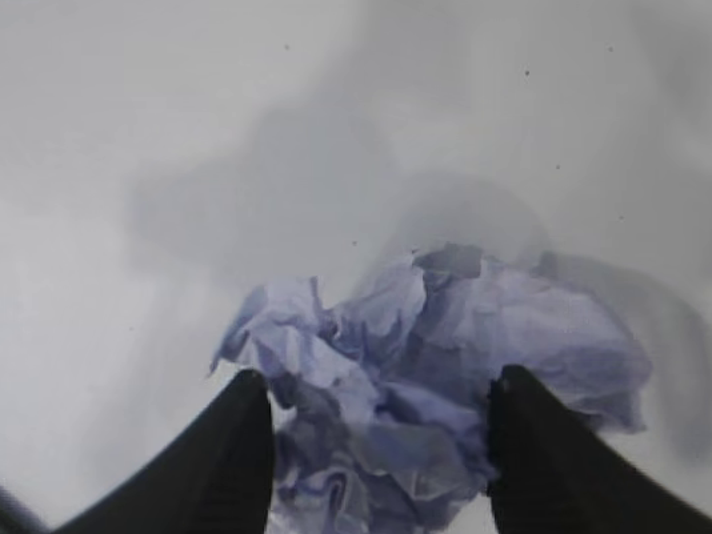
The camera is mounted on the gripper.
[INFO] camera-to-waste paper located at column 426, row 389 distance: 0.113 metres
[INFO] the surface at column 571, row 233 depth (from camera): 0.158 metres
[INFO] the surface at column 139, row 448 z distance from camera: 0.170 metres
[INFO] the surface at column 3, row 188 depth beyond the surface at column 374, row 377: 0.058 metres
[INFO] the surface at column 678, row 525 camera distance: 0.070 metres
[INFO] depth reading for the surface at column 22, row 433: 0.172 metres
